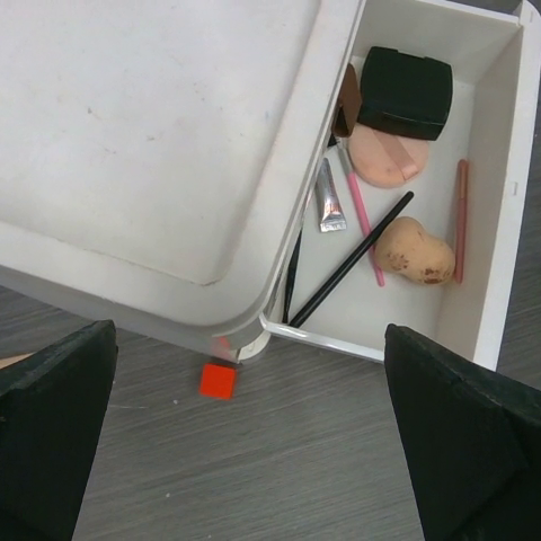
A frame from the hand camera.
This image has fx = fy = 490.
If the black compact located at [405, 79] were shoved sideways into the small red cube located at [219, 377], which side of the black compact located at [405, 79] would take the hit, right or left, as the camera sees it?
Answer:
left
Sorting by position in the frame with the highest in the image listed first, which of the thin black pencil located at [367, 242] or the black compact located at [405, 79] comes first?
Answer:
the black compact
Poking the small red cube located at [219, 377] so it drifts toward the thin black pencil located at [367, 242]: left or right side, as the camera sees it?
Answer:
left
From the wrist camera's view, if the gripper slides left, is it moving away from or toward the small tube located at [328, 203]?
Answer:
away from
